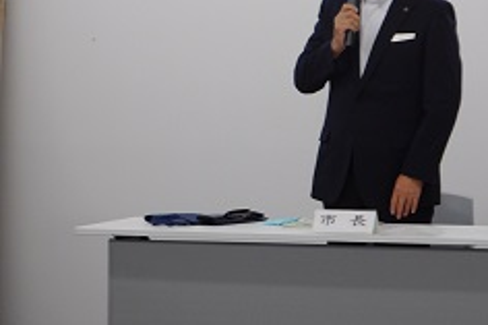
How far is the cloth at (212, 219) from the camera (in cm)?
1586.1
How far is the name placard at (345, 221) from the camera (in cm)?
1548.1
